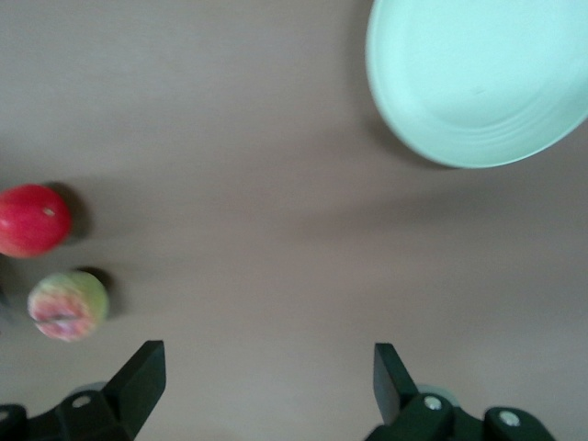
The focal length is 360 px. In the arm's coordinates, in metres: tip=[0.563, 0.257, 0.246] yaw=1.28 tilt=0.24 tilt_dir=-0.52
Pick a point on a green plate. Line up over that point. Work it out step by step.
Green plate: pixel (478, 83)
Where the gripper would land: (296, 199)
Offset right in the image ≈ 0.178 m
Offset up in the image ≈ 0.119 m
Image right, in the arm's axes = (cos(yaw), sin(yaw)) = (cos(1.28), sin(1.28)) = (0.287, 0.958)
Image up, in the arm's axes = (-sin(yaw), cos(yaw)) = (-0.958, 0.287)
Move = offset right × image right + offset up × image up = 0.178 × (0.287, 0.958) + 0.119 × (-0.958, 0.287) = (-0.063, 0.205) m
New position = tip + move = (0.563, 0.257) + (-0.063, 0.205) = (0.500, 0.462) m
Distance to move = √((-0.063)² + 0.205²) = 0.214 m
Already lined up (within 0.02 m)? 0.214 ≥ 0.02, so no
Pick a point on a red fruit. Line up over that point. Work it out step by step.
Red fruit: pixel (32, 220)
Where the gripper would land: (296, 199)
Offset right in the image ≈ -0.260 m
Offset up in the image ≈ -0.005 m
Image right, in the arm's axes = (cos(yaw), sin(yaw)) = (cos(1.28), sin(1.28)) = (0.287, 0.958)
Image up, in the arm's axes = (-sin(yaw), cos(yaw)) = (-0.958, 0.287)
Move = offset right × image right + offset up × image up = -0.260 × (0.287, 0.958) + (-0.005) × (-0.958, 0.287) = (-0.070, -0.251) m
New position = tip + move = (0.563, 0.257) + (-0.070, -0.251) = (0.493, 0.006) m
Distance to move = √((-0.070)² + (-0.251)²) = 0.261 m
Already lined up (within 0.02 m)? 0.261 ≥ 0.02, so no
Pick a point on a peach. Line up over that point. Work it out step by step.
Peach: pixel (68, 305)
Where the gripper would land: (296, 199)
Offset right in the image ≈ -0.248 m
Offset up in the image ≈ -0.105 m
Image right, in the arm's axes = (cos(yaw), sin(yaw)) = (cos(1.28), sin(1.28)) = (0.287, 0.958)
Image up, in the arm's axes = (-sin(yaw), cos(yaw)) = (-0.958, 0.287)
Move = offset right × image right + offset up × image up = -0.248 × (0.287, 0.958) + (-0.105) × (-0.958, 0.287) = (0.029, -0.268) m
New position = tip + move = (0.563, 0.257) + (0.029, -0.268) = (0.592, -0.011) m
Distance to move = √(0.029² + (-0.268)²) = 0.270 m
Already lined up (within 0.02 m)? 0.270 ≥ 0.02, so no
